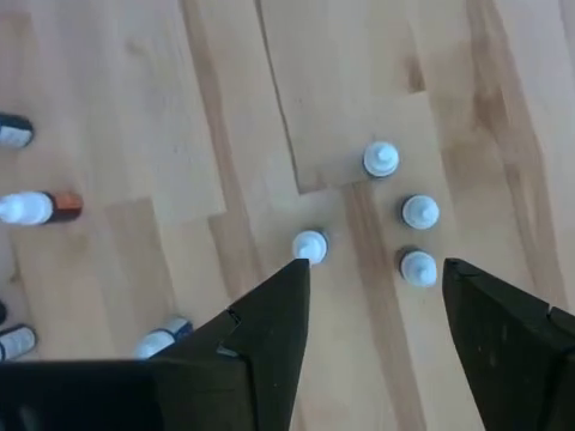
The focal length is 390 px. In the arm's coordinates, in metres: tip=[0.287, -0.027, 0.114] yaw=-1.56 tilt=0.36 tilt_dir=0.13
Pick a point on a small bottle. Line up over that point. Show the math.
Small bottle: pixel (2, 129)
Where the gripper would land: (373, 244)
Offset right in the image ≈ -0.204 m
Offset up in the image ≈ 0.063 m
Image right, in the arm's axes = (cos(yaw), sin(yaw)) = (cos(-1.56), sin(-1.56)) = (0.011, -1.000)
Image up, in the arm's axes = (-sin(yaw), cos(yaw)) = (1.000, 0.011)
Move = offset right × image right + offset up × image up = -0.204 × (0.011, -1.000) + 0.063 × (1.000, 0.011) = (0.061, 0.205) m
New position = tip + move = (0.287, -0.027) + (0.061, 0.205) = (0.348, 0.178) m
Length of the move = √(0.061² + 0.205²) = 0.214 m
Already lined up (within 0.02 m)? 0.214 ≥ 0.02, so no
